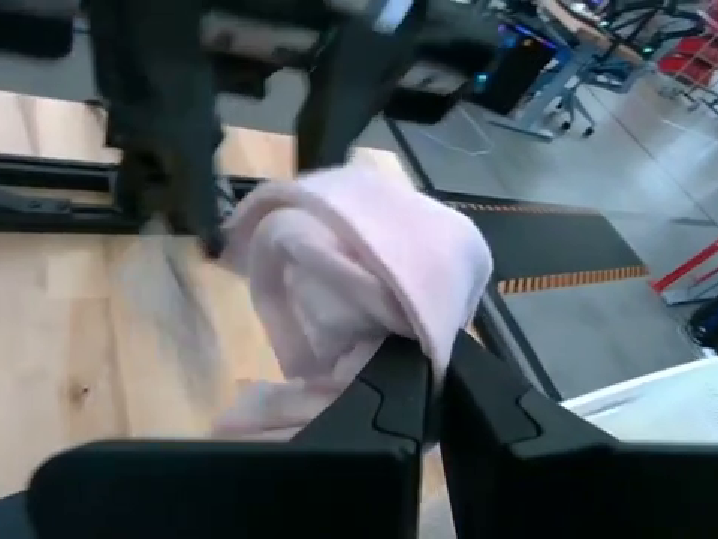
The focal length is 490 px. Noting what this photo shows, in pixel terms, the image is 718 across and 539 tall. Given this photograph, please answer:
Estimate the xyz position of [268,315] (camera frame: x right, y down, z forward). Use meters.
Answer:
(-0.022, 0.011, 0.118)

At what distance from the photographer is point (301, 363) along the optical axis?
115 mm

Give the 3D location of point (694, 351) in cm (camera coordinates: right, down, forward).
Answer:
(172.9, 42.0, 241.0)

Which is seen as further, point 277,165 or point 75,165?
point 277,165

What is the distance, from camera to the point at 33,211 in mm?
408

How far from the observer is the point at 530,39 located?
2.87 m

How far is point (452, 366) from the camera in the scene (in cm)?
8.2

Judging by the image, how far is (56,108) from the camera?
1.719 feet

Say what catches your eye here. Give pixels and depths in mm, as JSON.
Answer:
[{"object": "pink cloth", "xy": [409, 321], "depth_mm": 92}]

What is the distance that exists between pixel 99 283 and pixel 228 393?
145 mm

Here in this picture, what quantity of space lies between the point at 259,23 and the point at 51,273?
1.108ft

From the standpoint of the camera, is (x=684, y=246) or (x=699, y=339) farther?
(x=684, y=246)

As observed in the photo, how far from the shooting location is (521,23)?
2.87 meters

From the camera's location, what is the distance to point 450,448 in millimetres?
84

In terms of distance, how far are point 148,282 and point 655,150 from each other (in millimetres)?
5001

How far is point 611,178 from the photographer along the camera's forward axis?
11.358 feet

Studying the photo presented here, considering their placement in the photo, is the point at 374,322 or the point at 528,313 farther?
the point at 528,313

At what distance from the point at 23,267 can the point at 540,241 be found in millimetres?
2314
